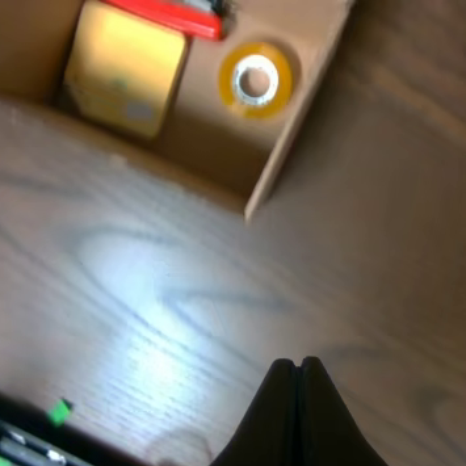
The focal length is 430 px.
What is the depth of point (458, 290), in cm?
35.6
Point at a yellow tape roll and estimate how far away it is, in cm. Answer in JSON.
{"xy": [259, 57], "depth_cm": 31.4}
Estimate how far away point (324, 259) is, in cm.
35.5
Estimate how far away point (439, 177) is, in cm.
34.3
